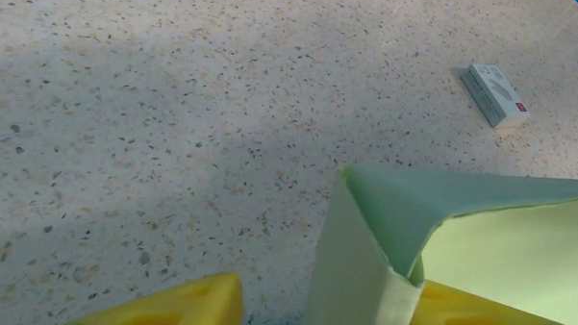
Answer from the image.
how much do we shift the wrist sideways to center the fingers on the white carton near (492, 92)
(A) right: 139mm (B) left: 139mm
A
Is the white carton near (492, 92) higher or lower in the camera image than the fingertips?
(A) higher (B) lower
A
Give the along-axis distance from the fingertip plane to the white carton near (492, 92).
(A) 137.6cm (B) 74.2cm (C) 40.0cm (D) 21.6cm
D
